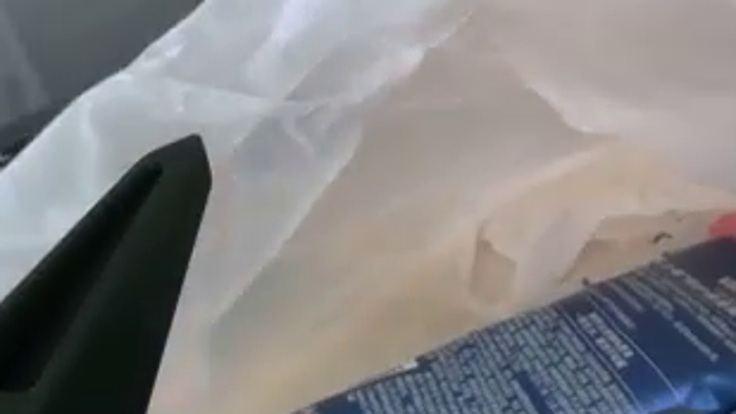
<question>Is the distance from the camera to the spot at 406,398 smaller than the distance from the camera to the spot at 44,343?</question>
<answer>No</answer>
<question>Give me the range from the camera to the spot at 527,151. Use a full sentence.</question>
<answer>Looking through the camera, the spot at 527,151 is about 32.2cm away.</answer>
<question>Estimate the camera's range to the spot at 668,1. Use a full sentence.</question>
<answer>From the look of it, the spot at 668,1 is 23.3cm from the camera.</answer>
